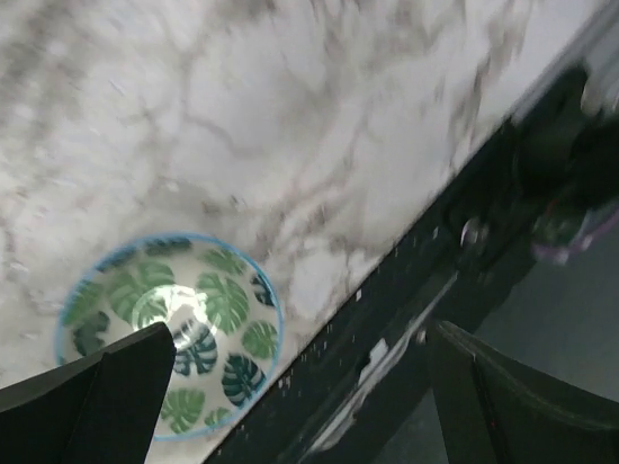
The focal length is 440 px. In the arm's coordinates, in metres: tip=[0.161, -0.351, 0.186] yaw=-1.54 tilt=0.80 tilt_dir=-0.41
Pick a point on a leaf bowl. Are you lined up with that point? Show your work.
Leaf bowl: pixel (193, 282)
Where the gripper would land if lowered vertically: (214, 268)
Error right in the image ≈ -0.011 m
Error up in the image ≈ -0.011 m
Image right, in the arm's axes = (cos(yaw), sin(yaw)) = (cos(-1.54), sin(-1.54)) = (0.031, -1.000)
Image up, in the arm's axes = (-sin(yaw), cos(yaw)) = (1.000, 0.031)
Move = error right × image right + error up × image up = -0.011 × (0.031, -1.000) + (-0.011) × (1.000, 0.031) = (-0.011, 0.011) m
Target = tip + move = (0.161, -0.351) + (-0.011, 0.011) = (0.150, -0.340) m
Distance to move = √((-0.011)² + 0.011²) = 0.016 m
Lined up (within 0.02 m)? 0.016 < 0.02, so yes
